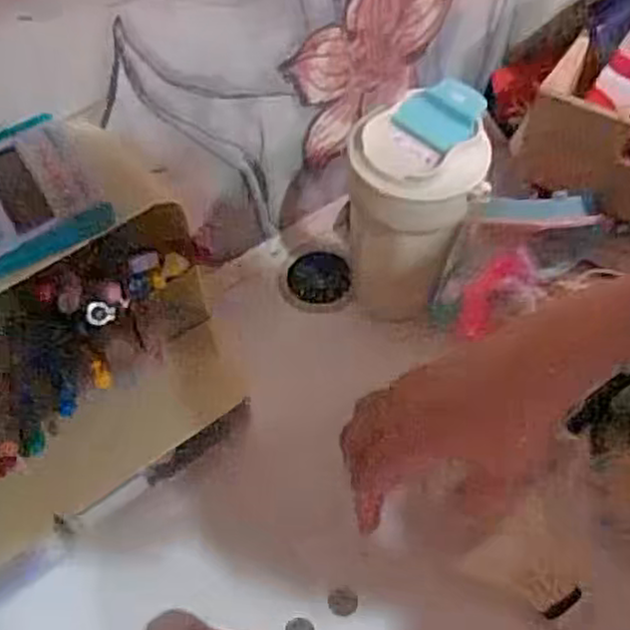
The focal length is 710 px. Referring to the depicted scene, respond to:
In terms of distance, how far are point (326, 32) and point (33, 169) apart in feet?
0.789

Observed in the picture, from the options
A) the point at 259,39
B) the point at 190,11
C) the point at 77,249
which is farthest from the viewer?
the point at 259,39

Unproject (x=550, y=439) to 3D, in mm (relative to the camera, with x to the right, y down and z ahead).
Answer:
(162, 86, 489)

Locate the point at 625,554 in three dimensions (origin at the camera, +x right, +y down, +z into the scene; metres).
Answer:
(0.200, 0.155, 0.452)

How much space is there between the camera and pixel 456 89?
18.69 inches

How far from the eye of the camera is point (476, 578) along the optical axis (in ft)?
1.485

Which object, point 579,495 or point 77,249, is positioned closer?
point 77,249

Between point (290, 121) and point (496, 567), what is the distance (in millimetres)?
344

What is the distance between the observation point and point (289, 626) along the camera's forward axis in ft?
1.413

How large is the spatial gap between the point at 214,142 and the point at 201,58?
6.1 cm

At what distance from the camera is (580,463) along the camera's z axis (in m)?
0.482

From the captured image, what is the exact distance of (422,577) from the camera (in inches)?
17.80

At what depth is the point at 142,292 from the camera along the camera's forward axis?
36.3 cm

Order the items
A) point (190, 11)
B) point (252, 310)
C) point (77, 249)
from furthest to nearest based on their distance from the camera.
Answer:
point (252, 310)
point (190, 11)
point (77, 249)

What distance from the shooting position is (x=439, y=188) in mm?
452

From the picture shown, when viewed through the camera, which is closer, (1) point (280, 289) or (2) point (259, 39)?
(2) point (259, 39)

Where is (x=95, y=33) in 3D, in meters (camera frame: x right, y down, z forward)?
(-0.119, -0.149, 0.395)

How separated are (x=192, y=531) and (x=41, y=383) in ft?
0.513

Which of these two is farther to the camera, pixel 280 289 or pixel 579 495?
pixel 280 289

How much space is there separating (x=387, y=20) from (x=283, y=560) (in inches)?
15.03

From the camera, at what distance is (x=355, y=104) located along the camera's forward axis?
0.565 meters

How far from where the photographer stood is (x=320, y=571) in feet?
1.476

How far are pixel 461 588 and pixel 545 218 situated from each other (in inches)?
10.79
